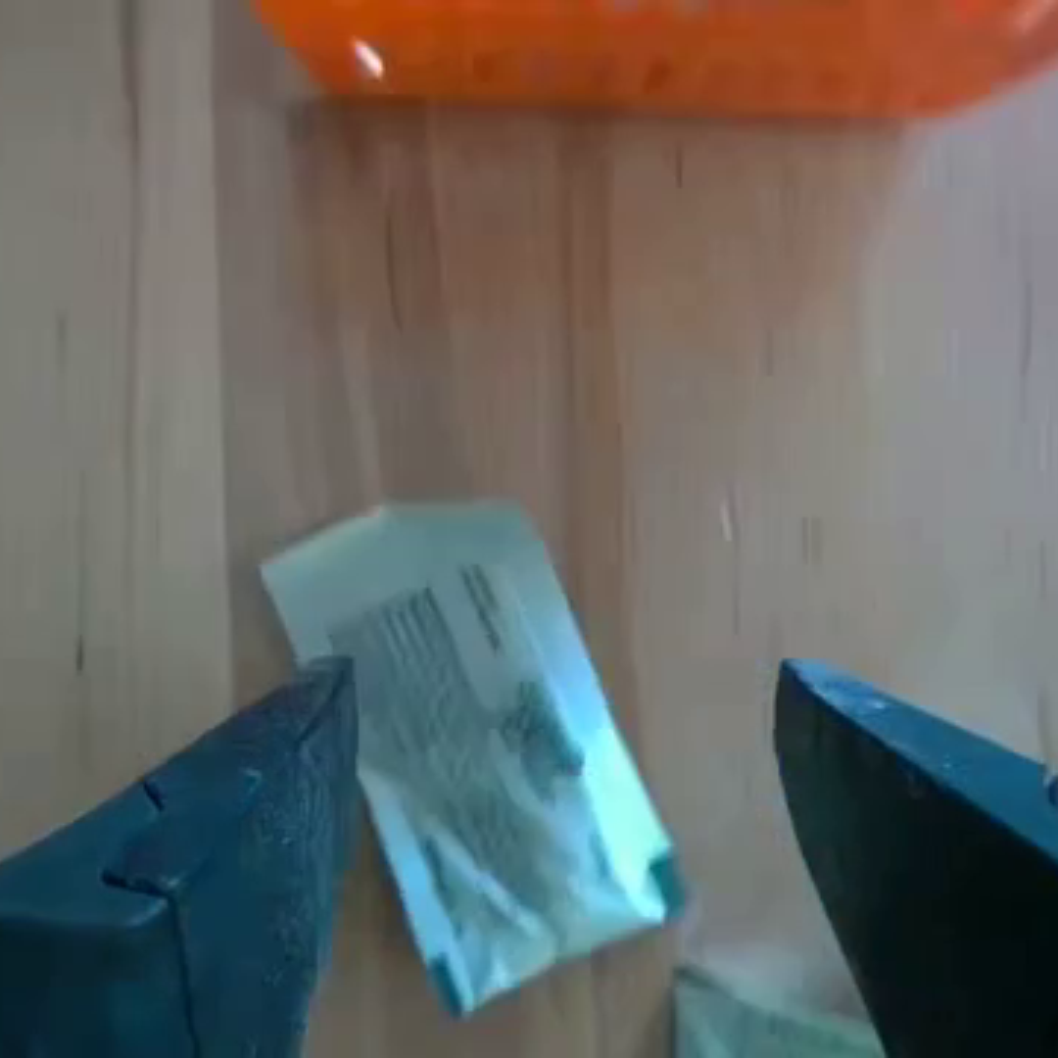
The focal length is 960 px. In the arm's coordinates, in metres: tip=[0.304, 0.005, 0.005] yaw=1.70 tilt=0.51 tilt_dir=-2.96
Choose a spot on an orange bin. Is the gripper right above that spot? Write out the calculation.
Orange bin: pixel (712, 57)
Where the gripper would land: (573, 696)
Error right in the image ~ 0.016 m
Error up in the image ~ 0.075 m
Image right, in the arm's axes = (cos(yaw), sin(yaw)) = (cos(1.70), sin(1.70)) = (-0.129, 0.992)
Image up, in the arm's axes = (-sin(yaw), cos(yaw)) = (-0.992, -0.129)
Move = error right * image right + error up * image up = 0.016 * (-0.129, 0.992) + 0.075 * (-0.992, -0.129) = (-0.076, 0.006) m
Target = tip + move = (0.304, 0.005) + (-0.076, 0.006) = (0.228, 0.011) m
Length of the move = sqrt((-0.076)**2 + 0.006**2) = 0.076 m
Lined up (within 0.02 m)? 0.076 >= 0.02, so no
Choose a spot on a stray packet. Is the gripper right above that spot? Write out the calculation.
Stray packet: pixel (527, 850)
Where the gripper would land: (573, 696)
Error right in the image ~ -0.006 m
Error up in the image ~ -0.019 m
Image right, in the arm's axes = (cos(yaw), sin(yaw)) = (cos(1.70), sin(1.70)) = (-0.129, 0.992)
Image up, in the arm's axes = (-sin(yaw), cos(yaw)) = (-0.992, -0.129)
Move = error right * image right + error up * image up = -0.006 * (-0.129, 0.992) + (-0.019) * (-0.992, -0.129) = (0.020, -0.004) m
Target = tip + move = (0.304, 0.005) + (0.020, -0.004) = (0.324, 0.001) m
Length of the move = sqrt(0.020**2 + (-0.004)**2) = 0.02040 m
Lined up (within 0.02 m)? 0.02040 >= 0.02, so no
